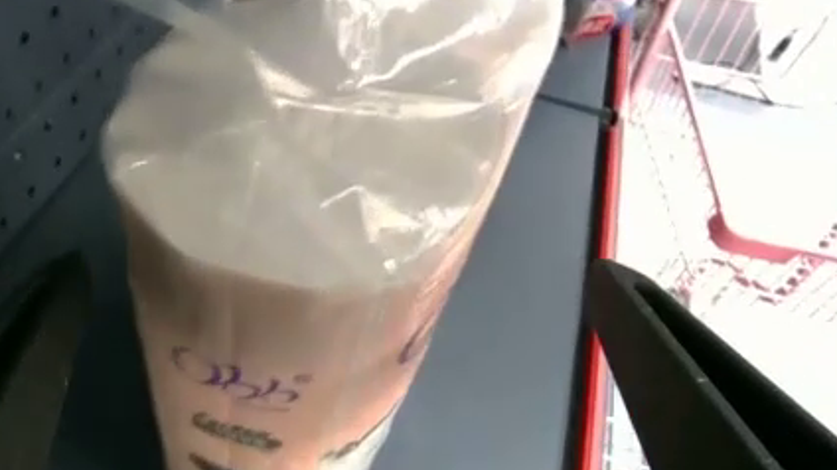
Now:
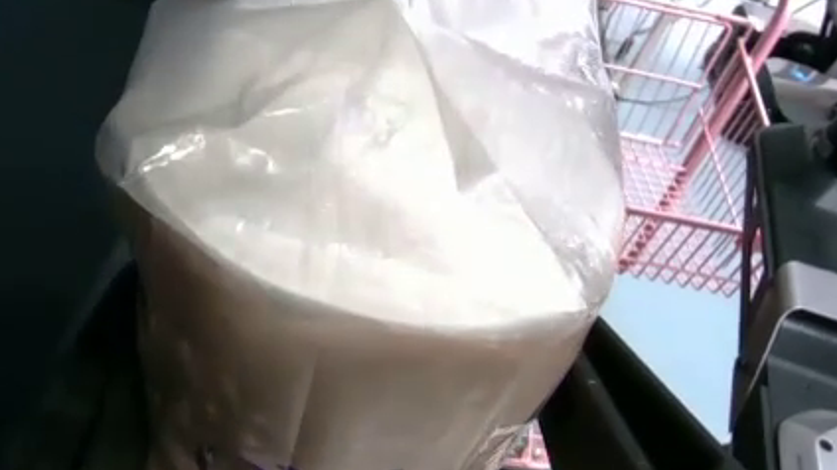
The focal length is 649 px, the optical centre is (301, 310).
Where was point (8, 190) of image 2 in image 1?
hidden
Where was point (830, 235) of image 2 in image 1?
out of view
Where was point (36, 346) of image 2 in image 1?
hidden
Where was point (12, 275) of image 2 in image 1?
hidden
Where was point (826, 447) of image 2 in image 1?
out of view
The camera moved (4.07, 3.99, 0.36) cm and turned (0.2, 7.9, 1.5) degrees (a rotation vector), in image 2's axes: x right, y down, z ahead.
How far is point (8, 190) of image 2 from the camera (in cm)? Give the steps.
Match in image 1: hidden, so can't triangulate
Depth by eye ≈ 31.9 cm
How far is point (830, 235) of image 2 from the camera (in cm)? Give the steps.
Match in image 1: out of view, so can't triangulate
Depth by eye ≈ 48.6 cm
